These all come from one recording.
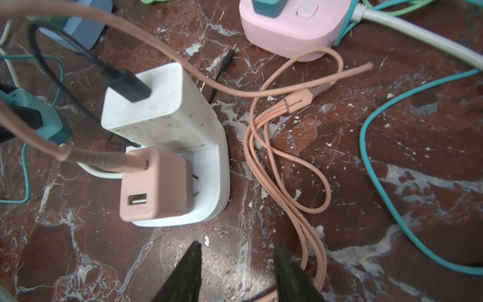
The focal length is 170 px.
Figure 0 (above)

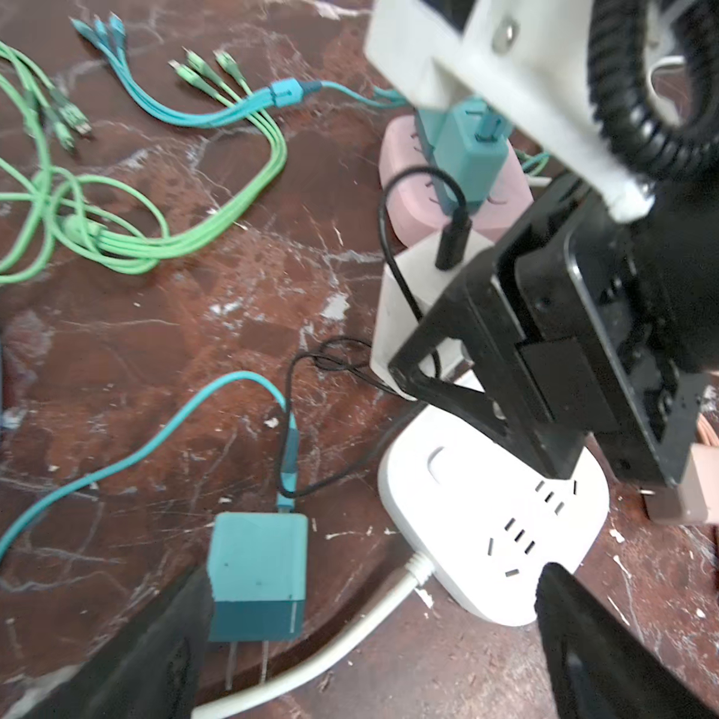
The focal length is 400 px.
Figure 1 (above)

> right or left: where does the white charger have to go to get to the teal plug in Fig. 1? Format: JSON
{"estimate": "left"}
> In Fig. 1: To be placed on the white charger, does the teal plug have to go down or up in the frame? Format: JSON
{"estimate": "up"}
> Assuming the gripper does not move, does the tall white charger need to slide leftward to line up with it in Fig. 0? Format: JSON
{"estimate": false}
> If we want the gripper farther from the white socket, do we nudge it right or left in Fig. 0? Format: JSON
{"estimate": "right"}
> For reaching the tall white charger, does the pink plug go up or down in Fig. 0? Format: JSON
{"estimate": "up"}
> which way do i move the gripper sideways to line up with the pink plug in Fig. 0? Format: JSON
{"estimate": "left"}
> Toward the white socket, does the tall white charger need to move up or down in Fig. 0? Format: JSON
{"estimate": "down"}
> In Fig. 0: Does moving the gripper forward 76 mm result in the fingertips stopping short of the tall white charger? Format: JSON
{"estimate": false}
